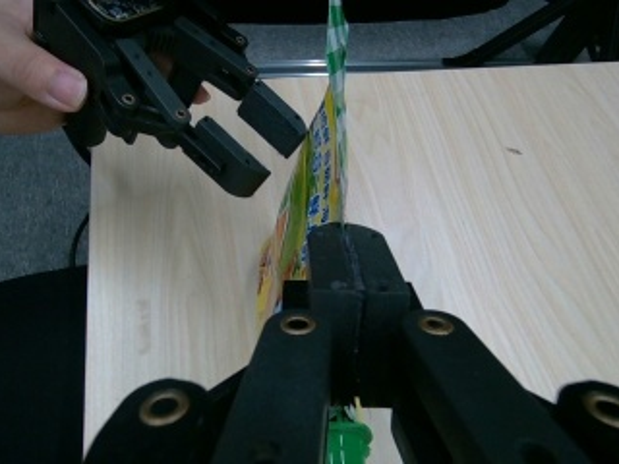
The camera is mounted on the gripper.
Please tell me the depth of the spot at pixel (356, 144) as seen from the camera. A rough figure will do.
38 centimeters or so.
How far back is the spot at pixel (560, 45) relative to the spot at pixel (569, 318), as seen by the camera? A rough figure will do.
Estimated 96 centimeters.
The spot at pixel (250, 296): less than 16 centimeters from camera? Yes or no?
No
Estimate the extra distance from the camera to the spot at pixel (207, 219) compared with the spot at pixel (39, 116). A rough figure will do.
Close to 9 centimeters.
the depth at the spot at pixel (60, 155)? A rough figure will do.
The spot at pixel (60, 155) sits about 102 centimeters away.
What's the as-the-crow-flies distance from the spot at pixel (250, 296) to the spot at pixel (569, 318)? A rough figure will do.
My estimate is 25 centimeters.
